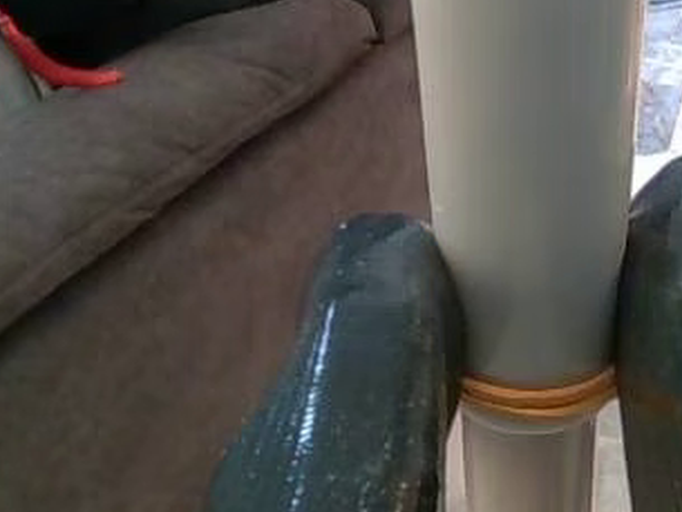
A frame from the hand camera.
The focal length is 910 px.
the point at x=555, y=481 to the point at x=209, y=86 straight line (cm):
72
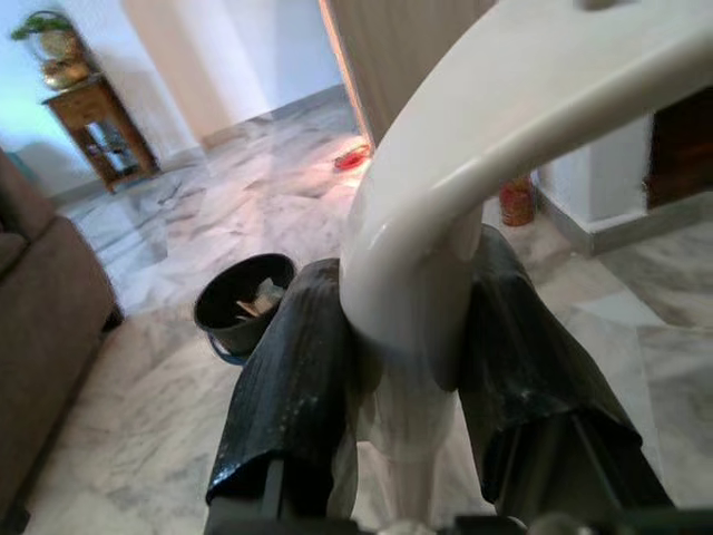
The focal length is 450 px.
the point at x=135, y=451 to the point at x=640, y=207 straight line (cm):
140
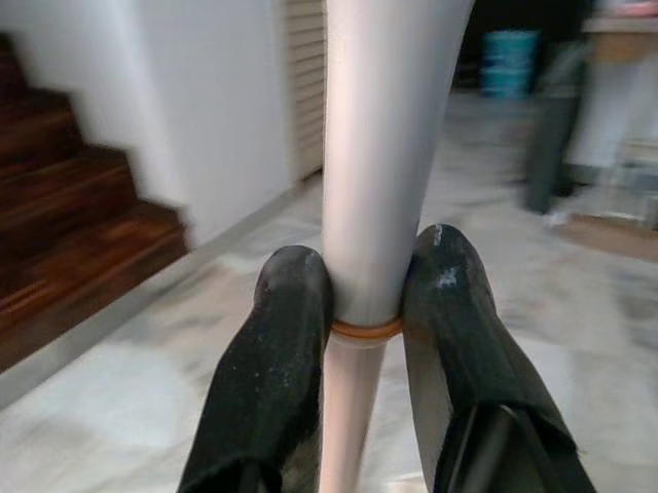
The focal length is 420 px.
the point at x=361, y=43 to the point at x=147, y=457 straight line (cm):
99
